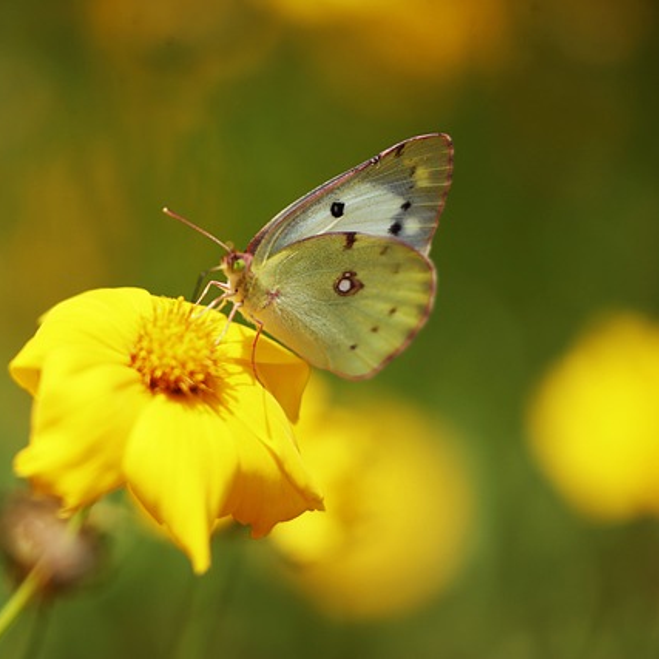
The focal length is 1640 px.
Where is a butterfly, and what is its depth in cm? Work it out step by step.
Location: (349, 260)
Opposite edges: (275, 337), (451, 142)
Span in the image = sqrt((451 - 275)^2 + (337 - 142)^2) = 263 px
Actual span: about 3.0 cm
Distance from the camera = focal length * actual span / span in the image = 1640 * 3.0 / 263 = 18.7 cm
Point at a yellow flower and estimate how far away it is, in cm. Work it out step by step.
Location: (162, 415)
Opposite edges: (23, 348), (320, 496)
Span in the image = sqrt((320 - 23)^2 + (496 - 348)^2) = 332 px
Actual span: about 3.3 cm
Distance from the camera = focal length * actual span / span in the image = 1640 * 3.3 / 332 = 16.3 cm
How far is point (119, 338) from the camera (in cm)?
17.5
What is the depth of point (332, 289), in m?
0.190
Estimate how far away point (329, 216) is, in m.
0.191
